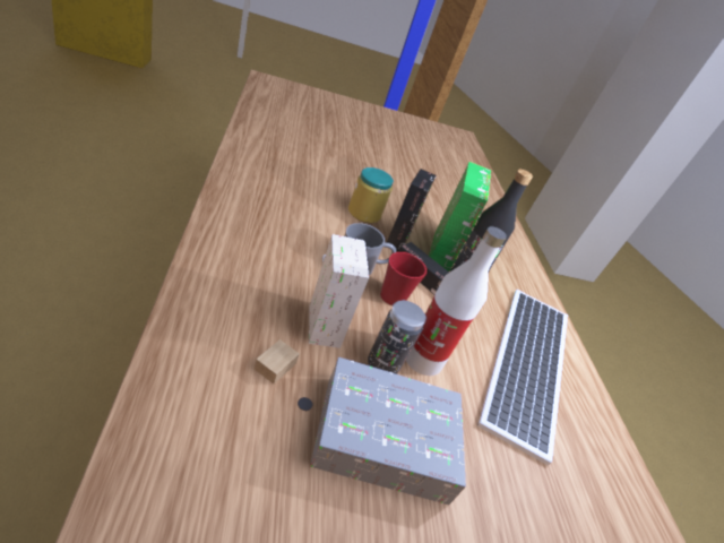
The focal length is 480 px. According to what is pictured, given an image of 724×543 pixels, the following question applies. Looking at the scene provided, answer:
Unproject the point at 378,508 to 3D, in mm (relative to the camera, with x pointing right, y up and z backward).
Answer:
(23, -327, -661)

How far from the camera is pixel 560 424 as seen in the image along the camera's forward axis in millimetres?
879

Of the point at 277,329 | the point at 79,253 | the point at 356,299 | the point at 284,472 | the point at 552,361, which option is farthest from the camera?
the point at 79,253

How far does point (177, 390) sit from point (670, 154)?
230.7 centimetres

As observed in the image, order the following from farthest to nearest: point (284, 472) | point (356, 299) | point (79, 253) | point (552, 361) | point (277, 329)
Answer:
point (79, 253)
point (552, 361)
point (277, 329)
point (356, 299)
point (284, 472)

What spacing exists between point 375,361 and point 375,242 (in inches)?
12.41

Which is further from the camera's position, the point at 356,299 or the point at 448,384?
the point at 448,384

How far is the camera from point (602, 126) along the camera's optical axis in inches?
95.98

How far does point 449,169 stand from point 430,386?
0.995 meters

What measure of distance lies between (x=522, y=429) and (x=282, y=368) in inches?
16.59

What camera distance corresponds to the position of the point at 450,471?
2.200 ft

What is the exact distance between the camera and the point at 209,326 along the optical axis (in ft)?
2.667

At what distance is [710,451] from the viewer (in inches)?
74.73

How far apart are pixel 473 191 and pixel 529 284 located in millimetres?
335

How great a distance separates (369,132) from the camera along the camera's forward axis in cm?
163.3

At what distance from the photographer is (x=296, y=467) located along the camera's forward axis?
671mm

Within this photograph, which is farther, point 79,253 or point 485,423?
point 79,253

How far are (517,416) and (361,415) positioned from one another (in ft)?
1.021

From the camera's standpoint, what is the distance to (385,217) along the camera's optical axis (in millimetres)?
1246

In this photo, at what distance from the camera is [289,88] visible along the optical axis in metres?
1.720

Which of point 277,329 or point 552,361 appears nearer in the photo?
point 277,329

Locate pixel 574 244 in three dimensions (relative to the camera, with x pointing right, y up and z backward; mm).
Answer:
(1091, 137, -2470)

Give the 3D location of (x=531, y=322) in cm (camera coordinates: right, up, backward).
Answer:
(37.3, -11.3, -105.8)
